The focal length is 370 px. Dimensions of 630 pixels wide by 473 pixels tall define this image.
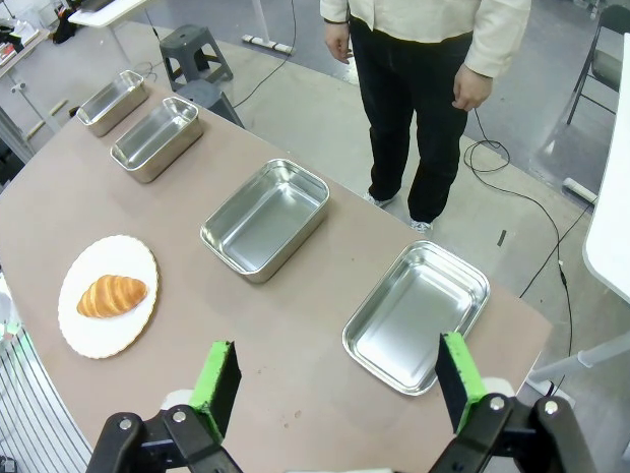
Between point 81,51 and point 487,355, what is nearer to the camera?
point 487,355

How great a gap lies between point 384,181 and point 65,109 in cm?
268.6

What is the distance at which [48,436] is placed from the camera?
1.858ft

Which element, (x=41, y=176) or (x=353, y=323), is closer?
(x=353, y=323)

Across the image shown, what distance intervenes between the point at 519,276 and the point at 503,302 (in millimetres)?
1084

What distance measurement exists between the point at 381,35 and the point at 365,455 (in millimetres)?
838

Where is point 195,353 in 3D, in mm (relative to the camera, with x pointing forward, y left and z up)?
(493, 173, -168)

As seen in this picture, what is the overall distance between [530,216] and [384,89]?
0.996 metres

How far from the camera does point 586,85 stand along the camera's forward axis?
190.0 cm

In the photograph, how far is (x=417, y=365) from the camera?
1.469 feet

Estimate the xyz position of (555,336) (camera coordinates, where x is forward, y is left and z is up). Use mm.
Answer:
(1222, -973, -398)

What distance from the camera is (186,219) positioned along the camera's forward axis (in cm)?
61.1

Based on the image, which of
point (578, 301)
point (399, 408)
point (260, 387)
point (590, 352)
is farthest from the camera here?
point (578, 301)

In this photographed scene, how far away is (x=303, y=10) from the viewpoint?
2672 mm

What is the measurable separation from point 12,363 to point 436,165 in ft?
4.420

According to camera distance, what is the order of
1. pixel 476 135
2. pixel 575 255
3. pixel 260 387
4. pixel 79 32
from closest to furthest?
pixel 260 387 → pixel 575 255 → pixel 476 135 → pixel 79 32

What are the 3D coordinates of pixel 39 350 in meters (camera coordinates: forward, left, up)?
(0.523, 0.517, -0.208)

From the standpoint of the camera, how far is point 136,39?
2914mm

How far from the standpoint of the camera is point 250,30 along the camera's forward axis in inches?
103.02

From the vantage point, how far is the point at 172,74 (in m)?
2.180

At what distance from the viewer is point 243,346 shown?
1.609 ft

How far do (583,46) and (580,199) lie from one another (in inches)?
69.16

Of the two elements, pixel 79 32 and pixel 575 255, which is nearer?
pixel 575 255
